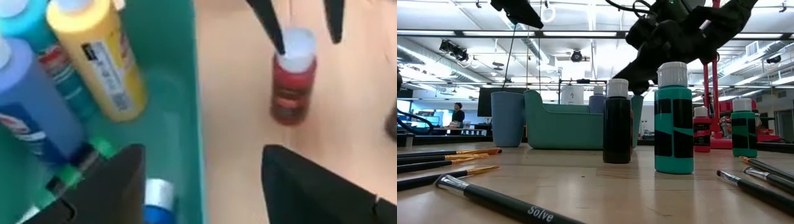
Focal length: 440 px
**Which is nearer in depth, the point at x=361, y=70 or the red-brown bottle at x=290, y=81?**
the red-brown bottle at x=290, y=81

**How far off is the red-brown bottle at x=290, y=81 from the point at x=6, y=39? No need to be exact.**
211 mm

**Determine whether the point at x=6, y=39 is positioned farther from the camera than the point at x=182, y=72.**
no

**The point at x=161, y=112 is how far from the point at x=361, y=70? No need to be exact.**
191 mm

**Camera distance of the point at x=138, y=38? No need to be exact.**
406 mm

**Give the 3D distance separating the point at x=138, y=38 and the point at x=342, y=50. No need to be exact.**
197 mm

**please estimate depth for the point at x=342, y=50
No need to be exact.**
432 mm

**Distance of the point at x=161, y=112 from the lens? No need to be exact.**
415 mm

